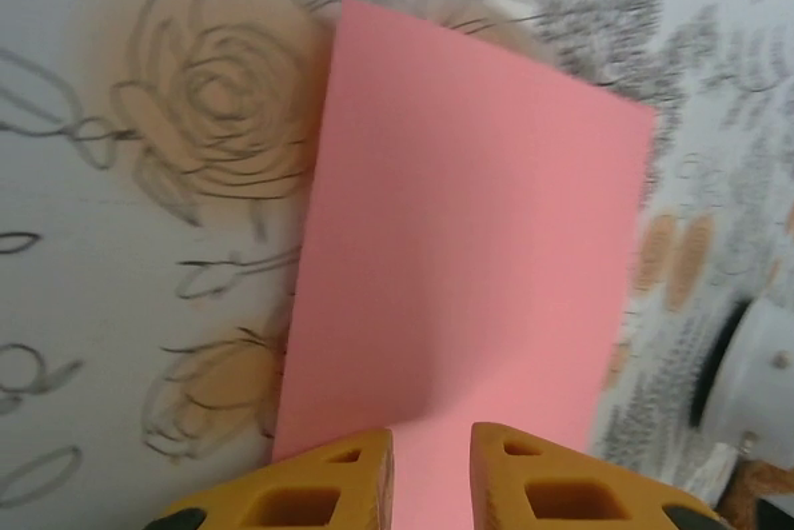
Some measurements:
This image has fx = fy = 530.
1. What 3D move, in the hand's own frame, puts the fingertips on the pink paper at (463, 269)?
0.6 centimeters to the right, 2.8 centimeters up, 1.7 centimeters forward.
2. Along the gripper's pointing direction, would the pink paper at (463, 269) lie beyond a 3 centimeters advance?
No.
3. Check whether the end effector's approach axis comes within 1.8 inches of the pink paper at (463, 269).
Yes.
